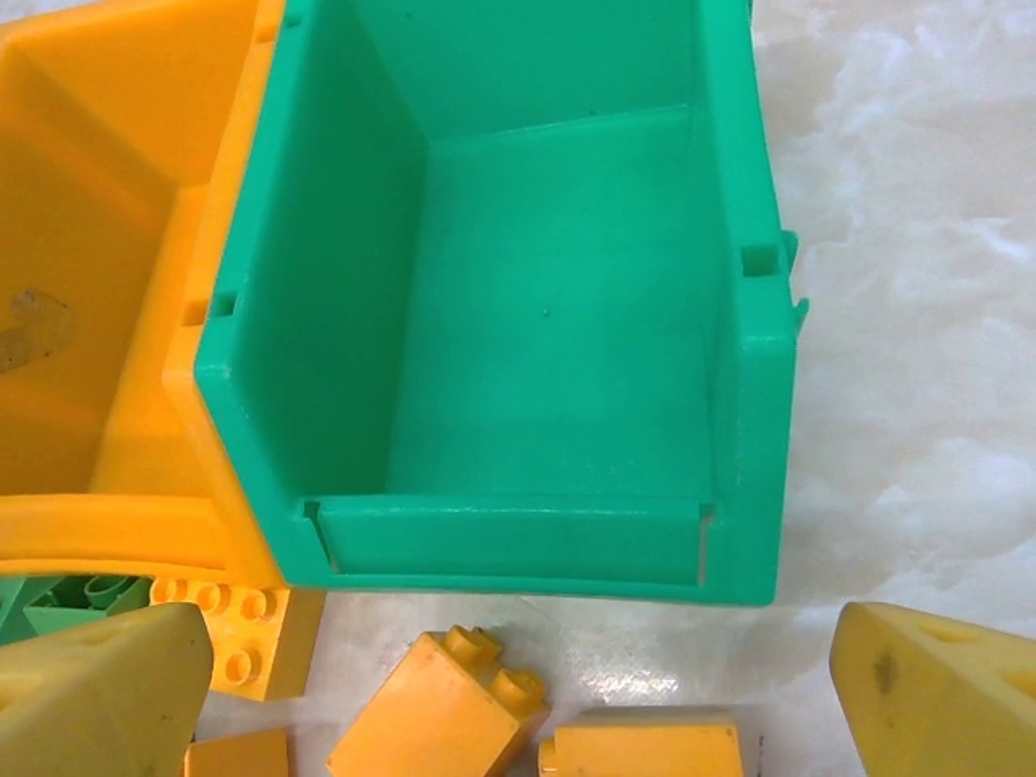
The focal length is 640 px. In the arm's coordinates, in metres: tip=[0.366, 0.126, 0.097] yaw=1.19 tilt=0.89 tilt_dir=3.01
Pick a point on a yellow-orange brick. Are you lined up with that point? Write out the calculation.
Yellow-orange brick: pixel (450, 713)
Going straight down, the gripper lands at: (613, 649)
Error right in the image ≈ -0.033 m
Error up in the image ≈ -0.014 m
Image right, in the arm's axes = (cos(yaw), sin(yaw)) = (cos(1.19), sin(1.19)) = (0.372, 0.928)
Image up, in the arm's axes = (-sin(yaw), cos(yaw)) = (-0.928, 0.372)
Move = error right * image right + error up * image up = -0.033 * (0.372, 0.928) + (-0.014) * (-0.928, 0.372) = (0.001, -0.036) m
New position = tip + move = (0.366, 0.126) + (0.001, -0.036) = (0.367, 0.090) m
Distance to move = sqrt(0.001^2 + (-0.036)^2) = 0.036 m
Lined up (within 0.02 m)? 0.036 >= 0.02, so no
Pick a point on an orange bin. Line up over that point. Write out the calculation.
Orange bin: pixel (131, 97)
Going straight down, the gripper lands at: (613, 649)
Error right in the image ≈ -0.154 m
Error up in the image ≈ 0.185 m
Image right, in the arm's axes = (cos(yaw), sin(yaw)) = (cos(1.19), sin(1.19)) = (0.372, 0.928)
Image up, in the arm's axes = (-sin(yaw), cos(yaw)) = (-0.928, 0.372)
Move = error right * image right + error up * image up = -0.154 * (0.372, 0.928) + 0.185 * (-0.928, 0.372) = (-0.229, -0.074) m
New position = tip + move = (0.366, 0.126) + (-0.229, -0.074) = (0.137, 0.052) m
Distance to move = sqrt((-0.229)^2 + (-0.074)^2) = 0.241 m
Lined up to begin with (within 0.02 m)? 0.241 >= 0.02, so no
